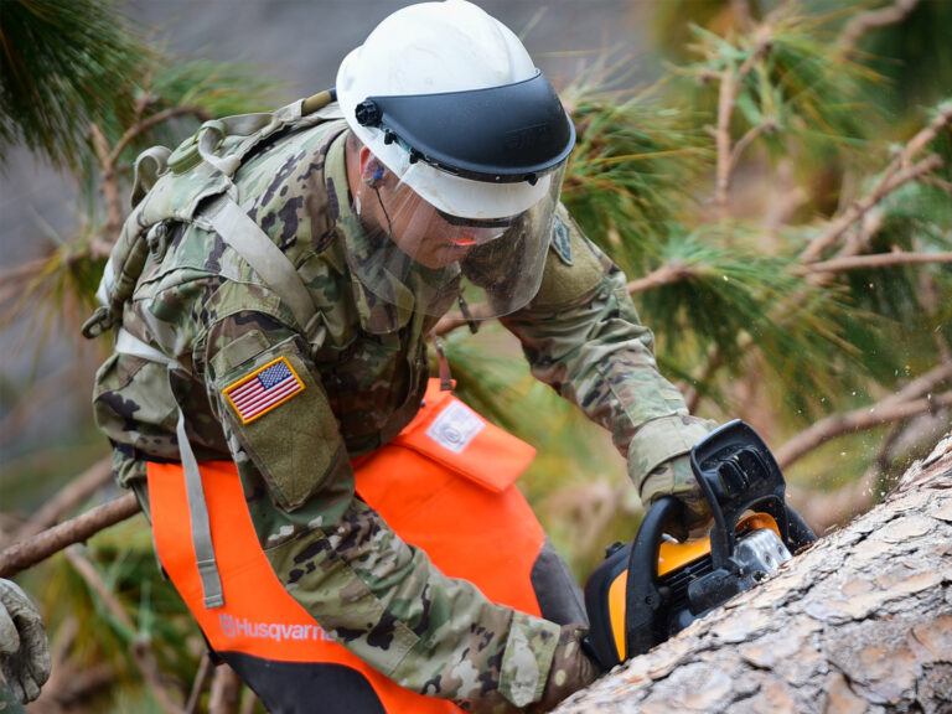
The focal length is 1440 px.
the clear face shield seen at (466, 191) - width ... 0.25 m
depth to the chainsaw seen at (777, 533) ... 1.67 m
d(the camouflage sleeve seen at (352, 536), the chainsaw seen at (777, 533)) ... 0.50 m
